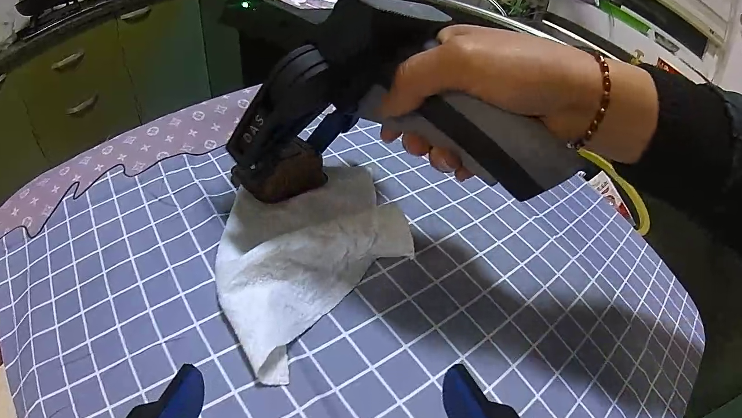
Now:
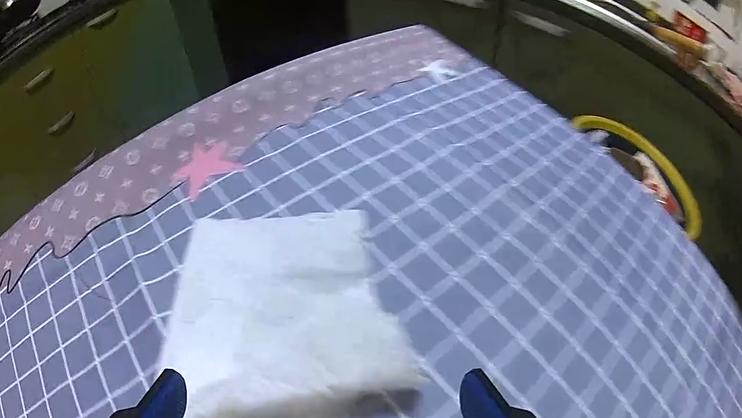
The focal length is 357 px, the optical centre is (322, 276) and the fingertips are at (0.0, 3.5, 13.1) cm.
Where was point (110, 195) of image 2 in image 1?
[178, 138]
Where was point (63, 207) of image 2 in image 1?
[135, 141]
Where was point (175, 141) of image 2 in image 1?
[233, 110]
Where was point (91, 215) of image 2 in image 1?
[161, 150]
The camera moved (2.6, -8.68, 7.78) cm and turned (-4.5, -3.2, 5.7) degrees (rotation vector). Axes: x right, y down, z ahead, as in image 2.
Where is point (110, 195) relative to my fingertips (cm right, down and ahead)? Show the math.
Match in image 1: (178, 138)
Lens distortion: too large to triangulate
Estimated depth ≈ 24.4 cm
Right of the camera ≈ -17.0 cm
Down from the camera ≈ -6.5 cm
From the fingertips = (right, down, depth) − fingertips = (-17.0, -6.5, 24.4) − (0.0, 3.5, 13.1) = (-17.0, -10.0, 11.3) cm
Would the fingertips close on that exact spot? no
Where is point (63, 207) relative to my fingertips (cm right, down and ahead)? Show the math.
Match in image 1: (135, 141)
Lens distortion: too large to triangulate
Estimated depth ≈ 23.6 cm
Right of the camera ≈ -21.6 cm
Down from the camera ≈ -5.8 cm
From the fingertips = (right, down, depth) − fingertips = (-21.6, -5.8, 23.6) − (0.0, 3.5, 13.1) = (-21.6, -9.3, 10.5) cm
Would the fingertips close on that exact spot? no
